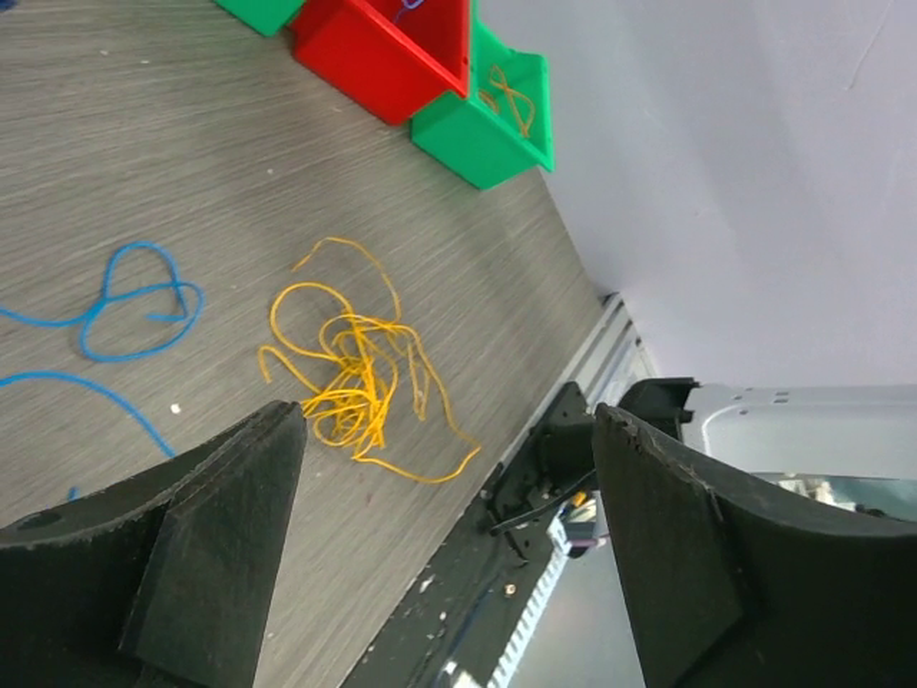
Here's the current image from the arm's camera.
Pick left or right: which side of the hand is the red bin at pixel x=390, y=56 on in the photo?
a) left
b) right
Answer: a) left
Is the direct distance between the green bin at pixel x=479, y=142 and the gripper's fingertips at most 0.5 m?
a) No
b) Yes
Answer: b) Yes
